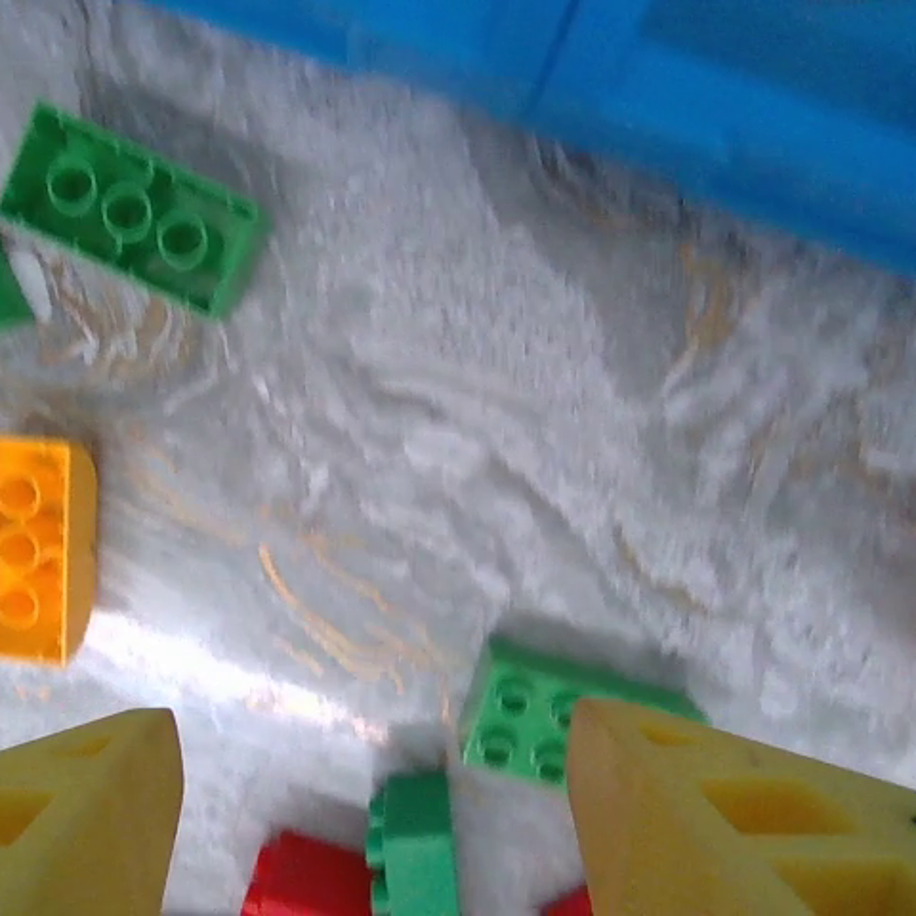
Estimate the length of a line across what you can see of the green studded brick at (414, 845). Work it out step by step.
Real size ≈ 2.5 cm
Edge pixels: (366, 849), (454, 842)
Size in the image = √((454 - 366)² + (849 - 842)²) = 88 px
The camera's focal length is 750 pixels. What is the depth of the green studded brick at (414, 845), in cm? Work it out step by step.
Distance = focal length · real size / size in the image = 750 · 2.5 / 88 = 21.3 cm
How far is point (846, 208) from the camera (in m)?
0.163
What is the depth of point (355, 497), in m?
0.220
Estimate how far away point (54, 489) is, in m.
0.207
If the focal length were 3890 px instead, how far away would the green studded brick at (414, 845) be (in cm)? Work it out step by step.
Distance = focal length · real size / size in the image = 3890 · 2.5 / 88 = 110.5 cm
